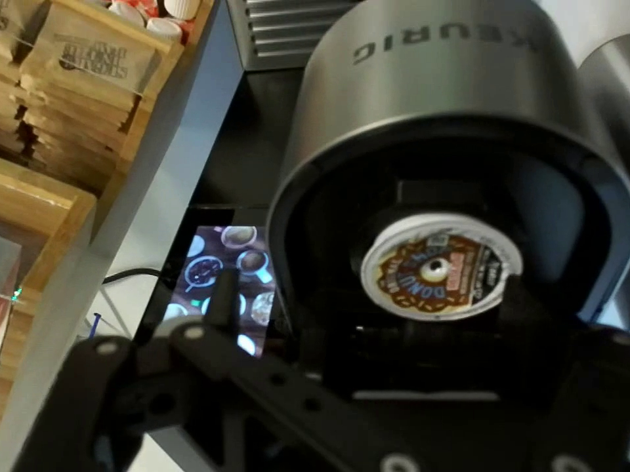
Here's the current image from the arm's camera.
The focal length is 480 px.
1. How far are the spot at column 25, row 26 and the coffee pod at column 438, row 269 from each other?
roughly 261 millimetres
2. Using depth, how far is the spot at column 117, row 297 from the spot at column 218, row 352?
roughly 729 millimetres
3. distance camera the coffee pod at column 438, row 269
roughly 163 millimetres
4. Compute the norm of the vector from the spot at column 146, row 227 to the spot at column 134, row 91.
roughly 409 millimetres
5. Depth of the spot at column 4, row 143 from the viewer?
roughly 298 millimetres
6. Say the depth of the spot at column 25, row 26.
roughly 261 millimetres
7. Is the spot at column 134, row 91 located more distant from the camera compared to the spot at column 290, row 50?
no
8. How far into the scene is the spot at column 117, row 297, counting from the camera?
roughly 765 millimetres
